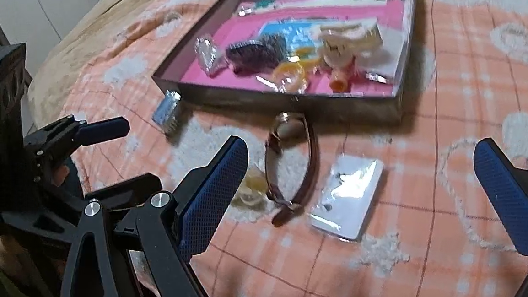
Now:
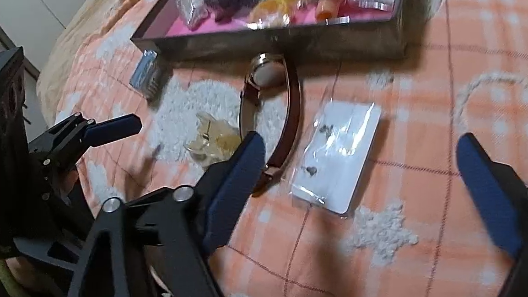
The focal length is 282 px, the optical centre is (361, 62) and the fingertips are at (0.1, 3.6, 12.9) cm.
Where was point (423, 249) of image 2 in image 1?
[413, 264]
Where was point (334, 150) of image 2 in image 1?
[346, 192]
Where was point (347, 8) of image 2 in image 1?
[356, 78]
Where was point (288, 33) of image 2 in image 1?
[308, 98]
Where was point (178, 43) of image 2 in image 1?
[200, 89]
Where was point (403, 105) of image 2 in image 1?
[399, 160]
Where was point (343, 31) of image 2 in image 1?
[355, 102]
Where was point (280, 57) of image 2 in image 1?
[300, 117]
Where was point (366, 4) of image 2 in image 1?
[372, 76]
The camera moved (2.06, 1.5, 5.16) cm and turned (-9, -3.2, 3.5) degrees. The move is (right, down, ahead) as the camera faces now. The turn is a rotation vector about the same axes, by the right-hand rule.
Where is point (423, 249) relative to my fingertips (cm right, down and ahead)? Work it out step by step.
Match in image 1: (413, 264)
Lens distortion: too large to triangulate
Depth ≈ 11.3 cm
Right of the camera ≈ 3.0 cm
Down from the camera ≈ 9.1 cm
Offset = (right, down, depth) - fingertips = (3.0, 9.1, 11.3) - (0.1, 3.6, 12.9) = (2.9, 5.5, -1.6) cm
If I closed now, would that point be between the fingertips? no
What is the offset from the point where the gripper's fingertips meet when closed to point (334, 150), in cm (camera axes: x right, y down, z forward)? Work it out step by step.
Match in image 1: (346, 192)
Lens distortion: small
With the camera's turn undone = (346, 192) rotated by (9, 3.2, -3.5) degrees = (368, 142)
Disparity in x = 368 - 334 = 34 px
Pixels from centre = 368 - 361 = 7 px
Depth = (focal length × move right - pixels from centre × move ahead) / disparity = (282 × 2.06 - 7 × 5.16) / 34 = (580.92 - 36.12) / 34 = 544.8 / 34 = 16.0 cm
Right of the camera ≈ -1.6 cm
Down from the camera ≈ 5.2 cm
Offset = (right, down, depth) - fingertips = (-1.6, 5.2, 16.0) - (0.1, 3.6, 12.9) = (-1.7, 1.6, 3.1) cm
If I closed now, would that point be between the fingertips? no
